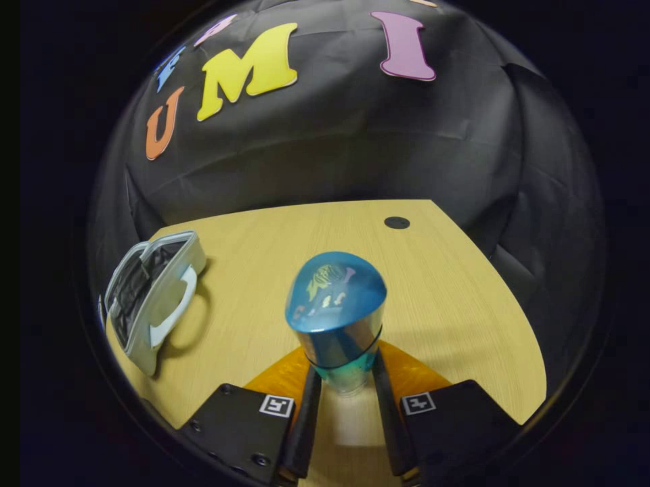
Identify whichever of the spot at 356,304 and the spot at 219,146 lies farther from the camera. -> The spot at 219,146.
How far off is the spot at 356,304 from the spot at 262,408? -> 0.064 m.
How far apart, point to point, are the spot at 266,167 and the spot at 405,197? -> 0.448 m.
